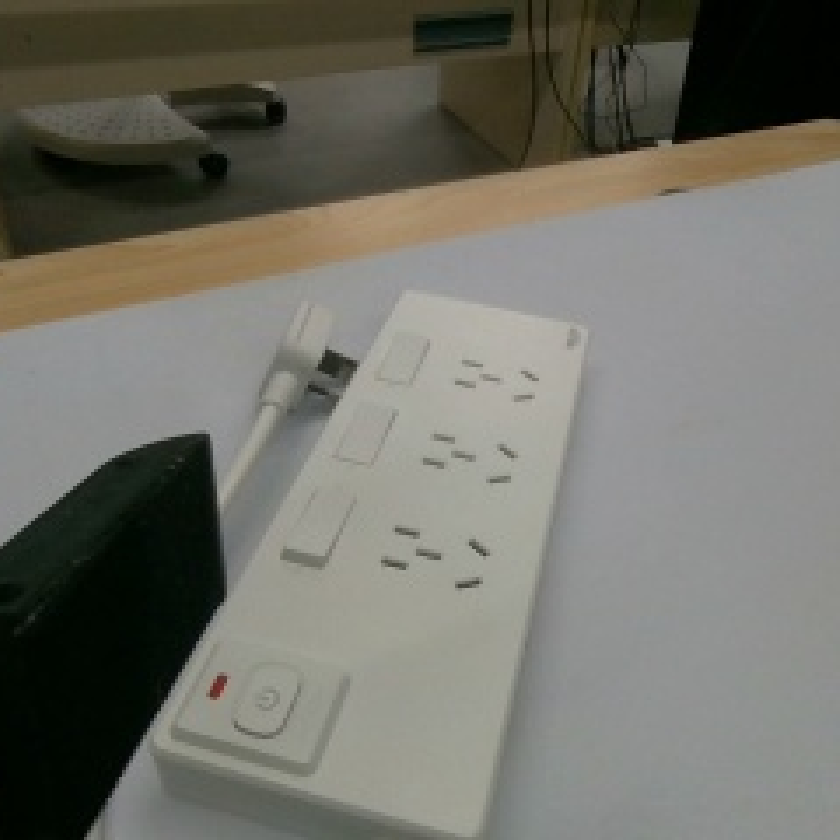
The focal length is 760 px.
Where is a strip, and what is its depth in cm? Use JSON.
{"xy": [404, 540], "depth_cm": 23.8}
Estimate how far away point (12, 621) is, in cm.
6.0
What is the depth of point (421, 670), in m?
0.208
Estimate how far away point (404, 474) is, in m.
0.258
